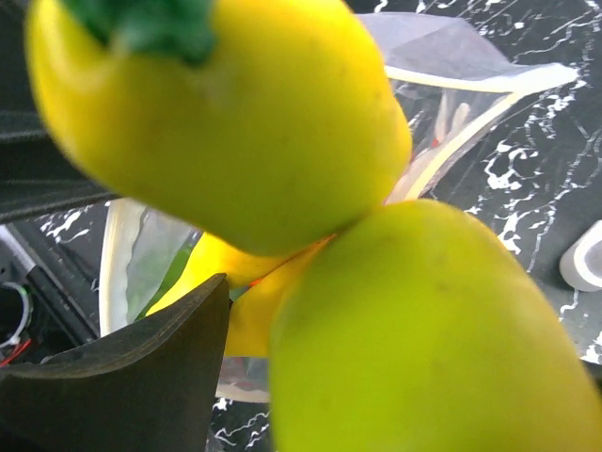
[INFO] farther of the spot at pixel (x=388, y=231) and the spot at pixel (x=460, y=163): spot at pixel (x=460, y=163)
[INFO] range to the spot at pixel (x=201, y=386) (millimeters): 114
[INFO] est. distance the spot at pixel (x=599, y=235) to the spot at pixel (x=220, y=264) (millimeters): 262
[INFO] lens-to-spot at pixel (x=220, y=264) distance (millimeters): 142
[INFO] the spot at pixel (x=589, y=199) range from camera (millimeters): 301
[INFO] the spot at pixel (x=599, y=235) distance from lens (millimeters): 265
